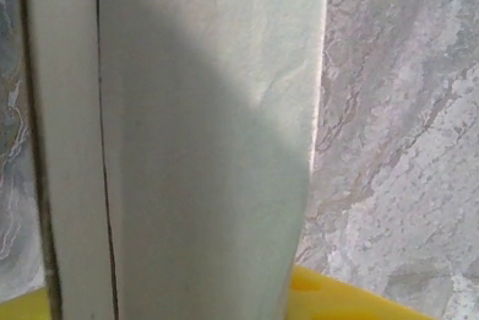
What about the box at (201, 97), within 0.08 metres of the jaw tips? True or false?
true
